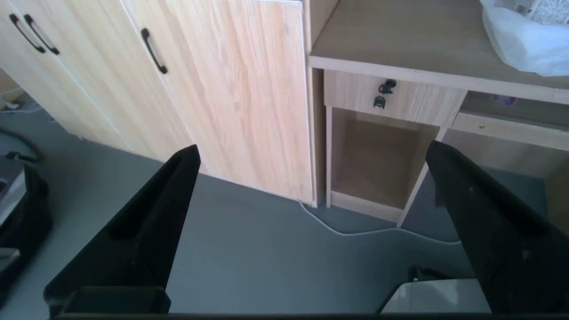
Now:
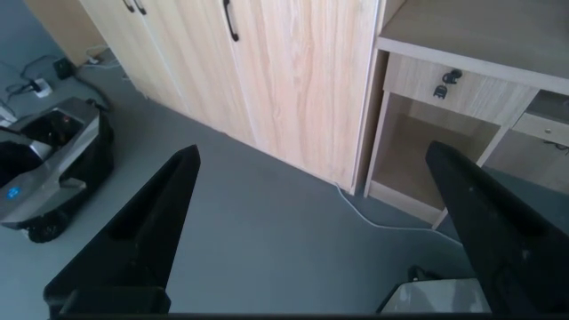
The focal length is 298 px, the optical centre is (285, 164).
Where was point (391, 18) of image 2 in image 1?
[319, 34]
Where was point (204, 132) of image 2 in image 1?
[151, 166]
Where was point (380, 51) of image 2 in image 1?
[313, 69]
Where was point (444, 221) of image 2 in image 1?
[407, 219]
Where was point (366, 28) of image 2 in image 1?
[296, 49]
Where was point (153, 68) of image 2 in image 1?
[81, 109]
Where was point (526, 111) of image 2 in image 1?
[460, 111]
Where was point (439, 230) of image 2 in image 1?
[405, 228]
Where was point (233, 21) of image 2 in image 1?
[157, 54]
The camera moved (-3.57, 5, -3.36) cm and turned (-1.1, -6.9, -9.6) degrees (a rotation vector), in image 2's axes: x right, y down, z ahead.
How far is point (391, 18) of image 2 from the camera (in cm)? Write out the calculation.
In image 1: (319, 34)
Lens distortion: small
Without the rotation = (319, 34) rotated by (1.1, 6.9, 9.6) degrees = (379, 35)
Disparity in y = 35 − 18 = 17 px
Pixels from centre = 35 − 164 = -129 px
Depth = (focal length × move down − pixels from centre × move ahead) ÷ disparity = (298 × 5 − (-129) × (-3.36)) ÷ 17 = (1490 − 433.44) ÷ 17 = 1056.56 ÷ 17 = 62.2 cm
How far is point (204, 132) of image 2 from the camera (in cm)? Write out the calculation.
In image 1: (151, 166)
Lens distortion: small
Without the rotation = (151, 166) rotated by (1.1, 6.9, 9.6) degrees = (194, 142)
Disparity in x = 194 − 204 = -10 px
Pixels from centre = 194 − 285 = -91 px
Depth = (focal length × move right − pixels from centre × move ahead) ÷ disparity = (298 × (-3.57) − (-91) × (-3.36)) ÷ (-10) = (-1063.86 − 305.76) ÷ (-10) = -1369.62 ÷ (-10) = 137.0 cm
